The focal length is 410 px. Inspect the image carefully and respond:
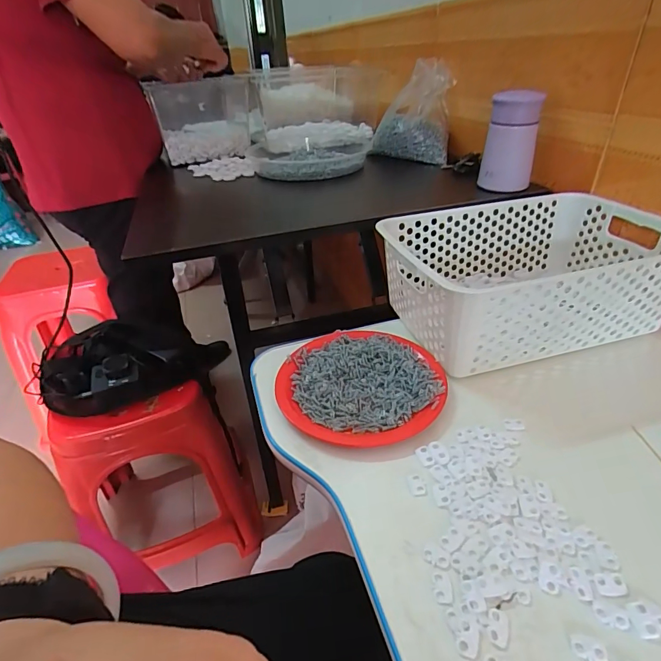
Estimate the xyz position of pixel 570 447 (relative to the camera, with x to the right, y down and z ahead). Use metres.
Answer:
(0.202, 0.098, 0.345)

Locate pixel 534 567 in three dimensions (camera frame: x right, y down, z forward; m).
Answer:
(0.133, 0.155, 0.268)

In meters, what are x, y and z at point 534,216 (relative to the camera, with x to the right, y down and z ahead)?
(0.272, -0.151, 0.547)

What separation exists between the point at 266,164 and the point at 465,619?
2.319ft

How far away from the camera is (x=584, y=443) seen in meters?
0.348

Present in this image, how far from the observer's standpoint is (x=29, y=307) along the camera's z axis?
3.456ft

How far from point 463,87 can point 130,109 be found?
1.975 ft

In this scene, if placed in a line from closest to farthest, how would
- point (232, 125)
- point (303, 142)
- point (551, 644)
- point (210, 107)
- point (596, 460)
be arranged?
point (551, 644), point (596, 460), point (303, 142), point (210, 107), point (232, 125)

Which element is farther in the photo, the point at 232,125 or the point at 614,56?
the point at 232,125

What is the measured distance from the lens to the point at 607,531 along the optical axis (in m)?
0.284

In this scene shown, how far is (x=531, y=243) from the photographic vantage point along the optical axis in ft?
1.850

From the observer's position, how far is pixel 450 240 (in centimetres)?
53.8

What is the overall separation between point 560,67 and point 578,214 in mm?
190

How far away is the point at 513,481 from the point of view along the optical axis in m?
0.320

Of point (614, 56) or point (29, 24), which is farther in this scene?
point (29, 24)

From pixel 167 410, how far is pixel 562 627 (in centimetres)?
64.4

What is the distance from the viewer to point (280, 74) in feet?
4.006

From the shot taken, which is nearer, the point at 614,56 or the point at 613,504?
the point at 613,504

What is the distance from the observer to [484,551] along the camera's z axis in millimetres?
279

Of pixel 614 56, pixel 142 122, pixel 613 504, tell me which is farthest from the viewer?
pixel 142 122

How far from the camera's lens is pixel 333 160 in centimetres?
69.3

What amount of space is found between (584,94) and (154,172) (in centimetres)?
75.2

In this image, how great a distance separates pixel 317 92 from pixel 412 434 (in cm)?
111.3
